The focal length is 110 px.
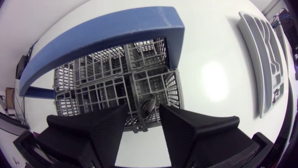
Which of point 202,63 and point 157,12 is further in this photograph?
point 202,63

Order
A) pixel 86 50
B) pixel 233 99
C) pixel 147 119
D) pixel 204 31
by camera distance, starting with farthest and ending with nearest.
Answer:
pixel 204 31 > pixel 233 99 > pixel 147 119 > pixel 86 50

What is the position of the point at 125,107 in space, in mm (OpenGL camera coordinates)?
(-24, -37, -129)

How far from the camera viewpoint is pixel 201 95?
0.750 ft

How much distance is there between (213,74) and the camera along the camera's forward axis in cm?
23.0

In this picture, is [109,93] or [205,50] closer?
[109,93]

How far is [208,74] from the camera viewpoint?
23.2cm

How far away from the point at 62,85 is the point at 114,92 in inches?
4.19

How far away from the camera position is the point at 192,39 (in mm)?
250

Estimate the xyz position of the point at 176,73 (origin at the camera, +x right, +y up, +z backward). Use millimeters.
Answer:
(38, 7, -124)

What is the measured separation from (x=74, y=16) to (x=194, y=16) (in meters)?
0.48

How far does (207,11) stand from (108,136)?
0.41 metres

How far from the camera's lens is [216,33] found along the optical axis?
0.24 meters

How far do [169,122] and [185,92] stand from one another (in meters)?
0.16

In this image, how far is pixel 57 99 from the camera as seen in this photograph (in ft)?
0.48

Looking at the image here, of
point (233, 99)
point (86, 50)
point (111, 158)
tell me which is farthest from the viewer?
point (233, 99)

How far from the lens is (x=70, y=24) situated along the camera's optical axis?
328 mm

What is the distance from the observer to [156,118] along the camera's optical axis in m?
0.12

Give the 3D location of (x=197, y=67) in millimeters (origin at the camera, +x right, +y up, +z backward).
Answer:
(130, 28, -239)

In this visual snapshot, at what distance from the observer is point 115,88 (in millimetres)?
134

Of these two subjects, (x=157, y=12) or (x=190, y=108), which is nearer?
(x=157, y=12)

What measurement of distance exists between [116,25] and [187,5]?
35.1cm

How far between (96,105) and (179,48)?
129 mm
